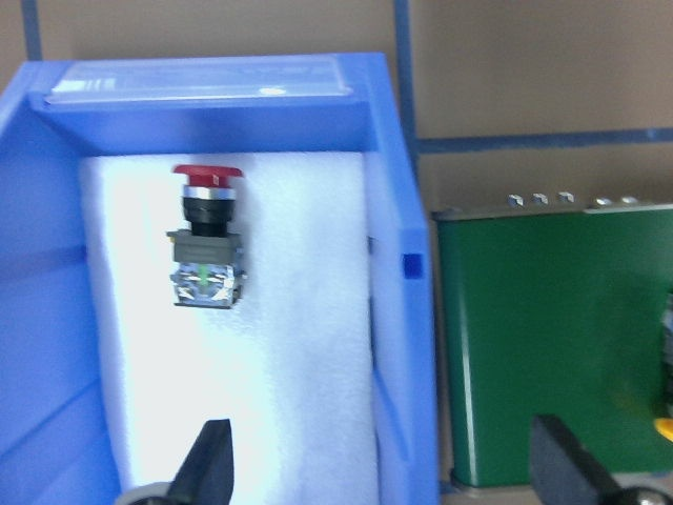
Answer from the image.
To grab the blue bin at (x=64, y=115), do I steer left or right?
Left.
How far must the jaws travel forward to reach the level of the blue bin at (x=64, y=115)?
Roughly 0.108 meters.
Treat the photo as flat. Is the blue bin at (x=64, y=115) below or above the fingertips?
Above.
